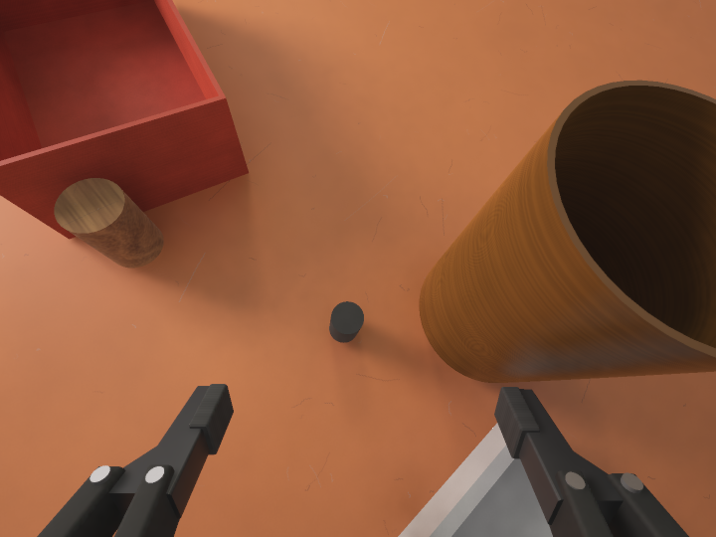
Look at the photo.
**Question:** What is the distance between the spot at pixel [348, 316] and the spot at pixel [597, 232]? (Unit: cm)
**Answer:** 12.4

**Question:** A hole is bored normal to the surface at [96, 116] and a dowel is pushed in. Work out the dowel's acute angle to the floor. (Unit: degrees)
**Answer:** 90

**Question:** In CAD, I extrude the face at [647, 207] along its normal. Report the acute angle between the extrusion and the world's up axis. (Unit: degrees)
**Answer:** 90

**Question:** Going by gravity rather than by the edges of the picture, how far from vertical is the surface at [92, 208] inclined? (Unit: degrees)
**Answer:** 90

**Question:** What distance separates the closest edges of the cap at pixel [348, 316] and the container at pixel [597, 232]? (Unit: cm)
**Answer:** 3.6

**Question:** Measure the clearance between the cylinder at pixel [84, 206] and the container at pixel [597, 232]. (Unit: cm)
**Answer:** 15.0

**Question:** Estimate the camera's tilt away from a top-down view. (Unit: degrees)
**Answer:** 22

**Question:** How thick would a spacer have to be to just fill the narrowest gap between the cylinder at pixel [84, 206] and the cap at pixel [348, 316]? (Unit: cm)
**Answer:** 10.5

